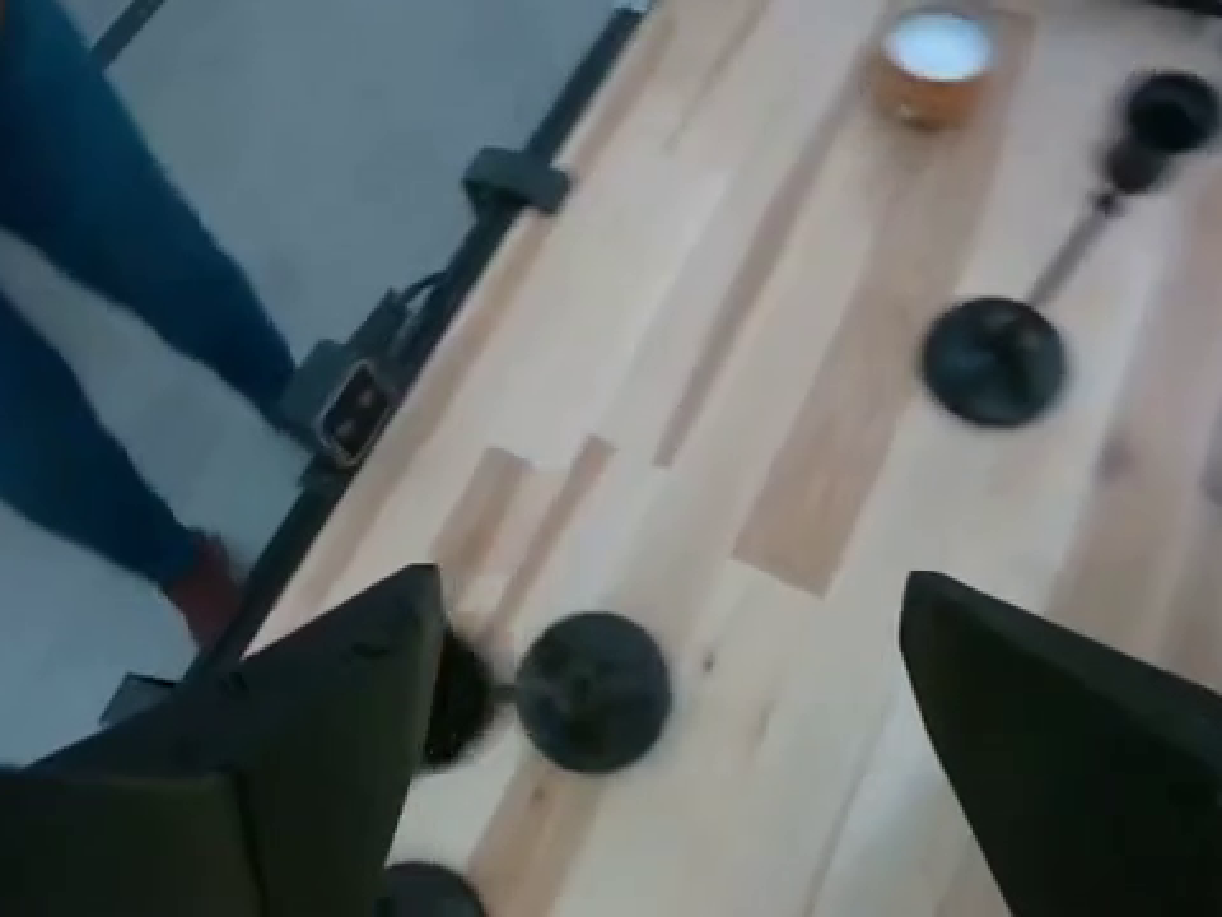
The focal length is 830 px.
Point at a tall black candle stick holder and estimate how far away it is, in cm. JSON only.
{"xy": [994, 347], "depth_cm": 39.3}
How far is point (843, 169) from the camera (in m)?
0.458
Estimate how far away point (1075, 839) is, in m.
0.073
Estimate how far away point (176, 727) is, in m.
0.063
